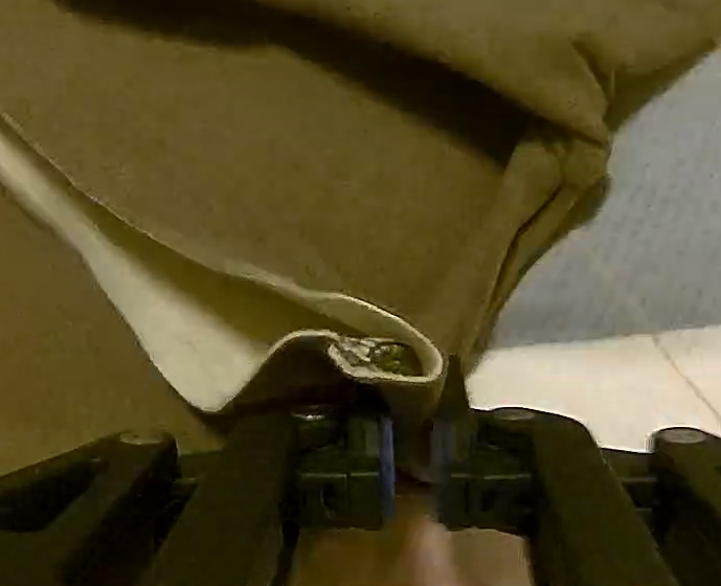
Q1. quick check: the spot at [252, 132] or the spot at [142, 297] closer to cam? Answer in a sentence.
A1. The nearer one is the spot at [142, 297].

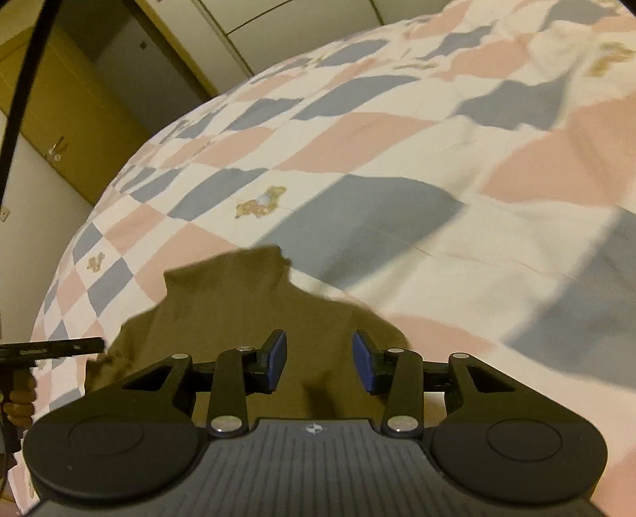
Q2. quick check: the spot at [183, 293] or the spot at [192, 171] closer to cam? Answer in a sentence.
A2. The nearer one is the spot at [183, 293].

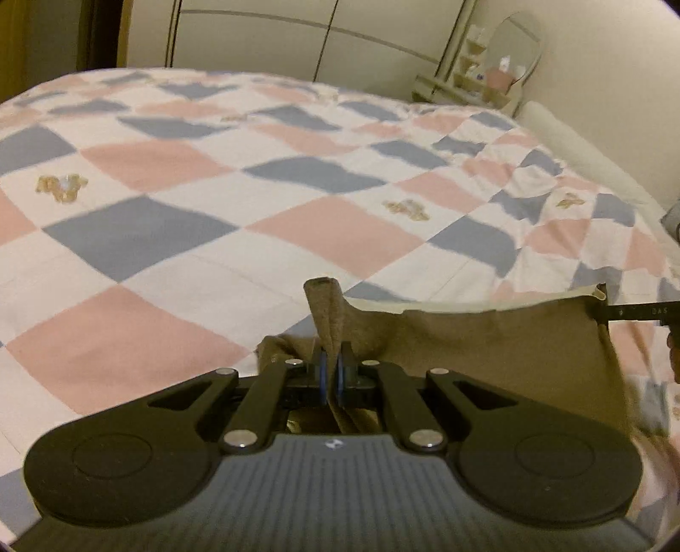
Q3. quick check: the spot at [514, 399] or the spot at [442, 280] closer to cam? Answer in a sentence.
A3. The nearer one is the spot at [514, 399].

